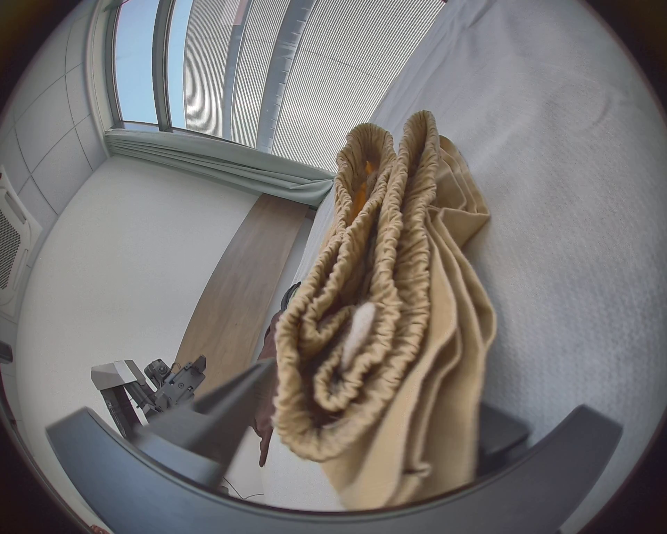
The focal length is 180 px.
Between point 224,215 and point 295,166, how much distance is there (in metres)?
0.609

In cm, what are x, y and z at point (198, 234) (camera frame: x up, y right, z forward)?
(21.7, -89.5, 102.1)

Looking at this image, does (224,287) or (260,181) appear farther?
(260,181)

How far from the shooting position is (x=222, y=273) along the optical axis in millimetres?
965

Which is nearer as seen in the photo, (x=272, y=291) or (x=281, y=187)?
(x=272, y=291)

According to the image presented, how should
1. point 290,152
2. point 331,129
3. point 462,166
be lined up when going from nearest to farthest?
point 462,166, point 331,129, point 290,152

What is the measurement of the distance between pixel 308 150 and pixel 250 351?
49.94 inches

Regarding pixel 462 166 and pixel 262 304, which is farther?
pixel 262 304

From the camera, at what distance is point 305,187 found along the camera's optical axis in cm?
116.5

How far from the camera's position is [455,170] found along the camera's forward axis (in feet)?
0.316

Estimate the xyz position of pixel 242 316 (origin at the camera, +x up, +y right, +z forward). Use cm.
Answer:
(-26.5, -49.1, 90.1)

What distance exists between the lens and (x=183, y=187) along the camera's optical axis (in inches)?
43.58

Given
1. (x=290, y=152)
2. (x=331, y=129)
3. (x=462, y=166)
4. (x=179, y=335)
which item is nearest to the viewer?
(x=462, y=166)

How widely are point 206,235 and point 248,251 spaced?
334 millimetres

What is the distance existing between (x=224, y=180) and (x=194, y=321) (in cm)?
102.2

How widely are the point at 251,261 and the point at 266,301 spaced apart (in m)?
0.275

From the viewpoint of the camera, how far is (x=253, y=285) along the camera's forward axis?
0.995m

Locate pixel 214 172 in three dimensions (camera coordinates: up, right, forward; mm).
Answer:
(717, -890, 1112)

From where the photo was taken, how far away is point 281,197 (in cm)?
133.4

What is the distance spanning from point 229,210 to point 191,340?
902 mm

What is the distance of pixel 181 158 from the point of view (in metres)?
1.000

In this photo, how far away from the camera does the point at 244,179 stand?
115.3 cm
